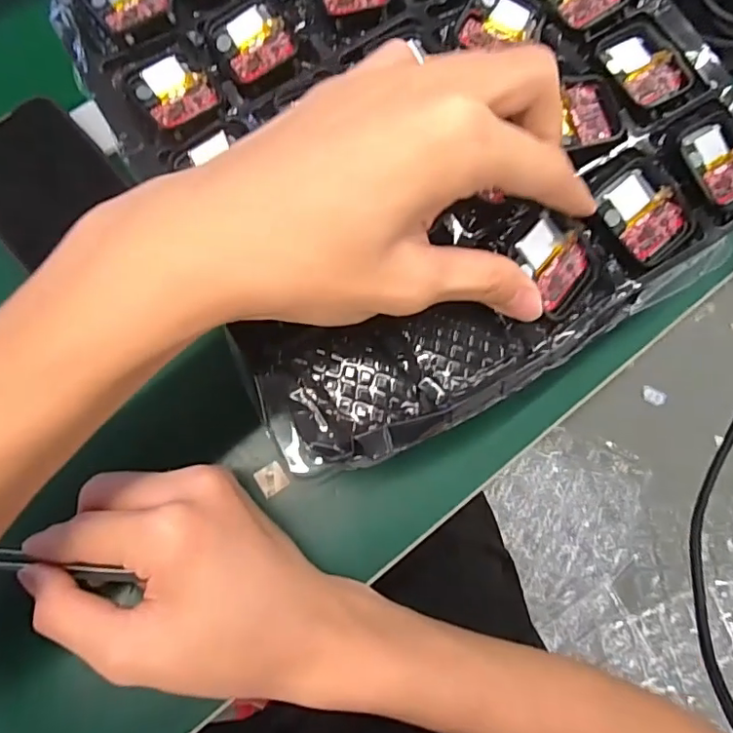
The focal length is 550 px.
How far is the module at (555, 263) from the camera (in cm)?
23.6
